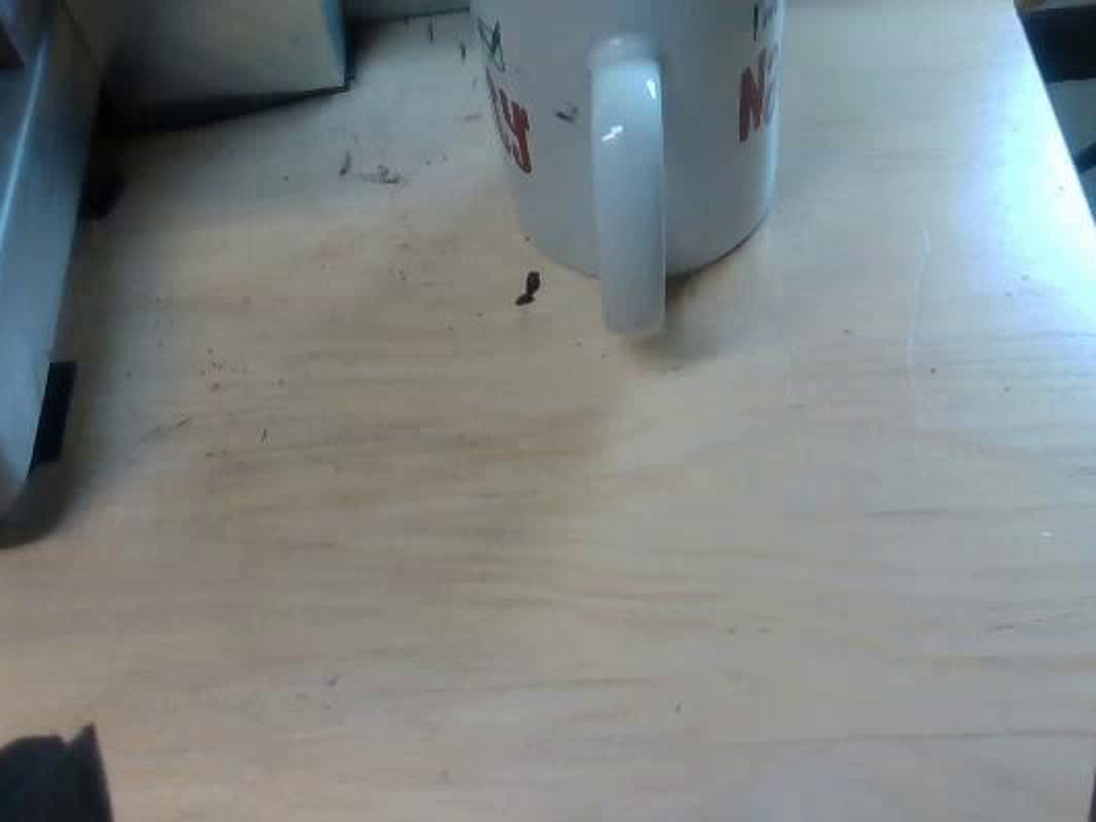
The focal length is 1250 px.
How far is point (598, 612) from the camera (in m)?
0.316
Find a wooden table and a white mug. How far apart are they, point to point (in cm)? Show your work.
Wooden table: at (511, 619), depth: about 31.7 cm
White mug: at (647, 124), depth: about 29.5 cm
Gap in the image plane: about 12.2 cm
Depth gap = 31.7 - 29.5 = 2.2 cm
Total distance = sqrt(gap in the image plane^2 + depth gap^2) = sqrt(12.2^2 + 2.2^2) = 12.4 cm
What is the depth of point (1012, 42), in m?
0.413
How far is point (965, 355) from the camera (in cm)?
34.7
